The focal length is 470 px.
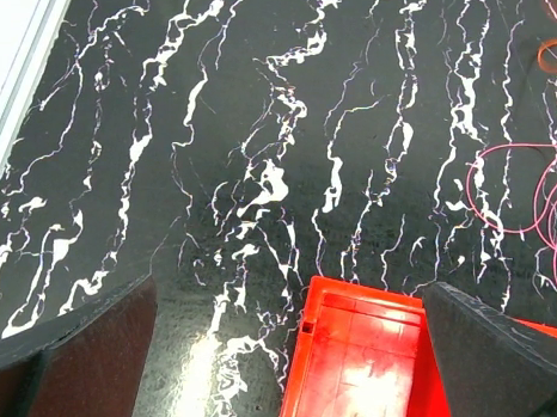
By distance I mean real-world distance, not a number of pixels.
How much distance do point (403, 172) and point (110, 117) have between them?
270 millimetres

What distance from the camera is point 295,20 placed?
46.3 cm

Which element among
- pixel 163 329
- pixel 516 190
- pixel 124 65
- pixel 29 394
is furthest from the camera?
pixel 124 65

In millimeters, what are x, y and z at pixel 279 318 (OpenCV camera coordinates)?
(1, 90, 377)

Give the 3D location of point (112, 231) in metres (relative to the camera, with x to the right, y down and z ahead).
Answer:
(-0.141, 0.020, 0.403)

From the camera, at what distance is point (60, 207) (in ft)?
1.346

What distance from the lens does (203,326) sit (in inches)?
14.84

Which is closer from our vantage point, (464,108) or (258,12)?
(464,108)

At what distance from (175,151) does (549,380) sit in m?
0.382

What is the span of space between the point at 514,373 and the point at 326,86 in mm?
381

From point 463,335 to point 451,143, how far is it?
33.5 cm

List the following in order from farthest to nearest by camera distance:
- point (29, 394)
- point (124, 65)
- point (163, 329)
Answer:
point (124, 65) → point (163, 329) → point (29, 394)

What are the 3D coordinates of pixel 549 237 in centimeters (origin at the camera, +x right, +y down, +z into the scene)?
(23.5, 2.5, 39.1)

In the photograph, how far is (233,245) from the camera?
1.300ft

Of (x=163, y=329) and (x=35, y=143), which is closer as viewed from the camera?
(x=163, y=329)

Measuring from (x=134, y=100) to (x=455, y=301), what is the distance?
385 mm

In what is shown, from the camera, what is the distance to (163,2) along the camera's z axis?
1.548 ft

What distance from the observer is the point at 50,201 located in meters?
0.412

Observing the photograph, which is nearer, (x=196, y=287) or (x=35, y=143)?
(x=196, y=287)

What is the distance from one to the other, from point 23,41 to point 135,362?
437mm

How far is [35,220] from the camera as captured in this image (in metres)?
0.407

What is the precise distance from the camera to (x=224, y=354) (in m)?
0.370

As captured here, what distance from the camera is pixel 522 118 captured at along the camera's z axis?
0.426 meters
